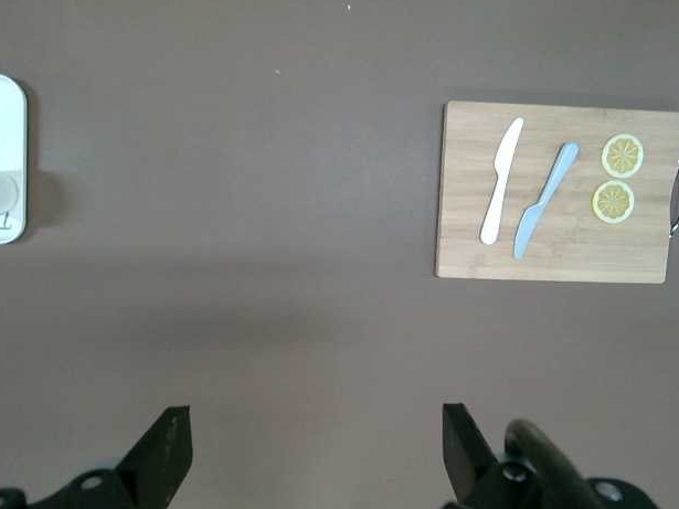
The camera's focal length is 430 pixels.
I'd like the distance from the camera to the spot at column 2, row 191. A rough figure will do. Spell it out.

fifty-seven centimetres

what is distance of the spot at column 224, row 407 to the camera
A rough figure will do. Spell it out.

sixty-two centimetres

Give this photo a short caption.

Robot gripper above a kitchen scene

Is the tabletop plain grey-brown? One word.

Yes

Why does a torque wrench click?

It clicks to signal that the set tightening torque has been reached.

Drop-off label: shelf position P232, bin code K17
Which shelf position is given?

P232

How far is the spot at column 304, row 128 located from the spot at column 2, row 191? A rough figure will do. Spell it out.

forty-one centimetres

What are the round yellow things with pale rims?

Lemon slices

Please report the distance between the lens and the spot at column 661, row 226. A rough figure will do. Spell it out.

fifty-nine centimetres

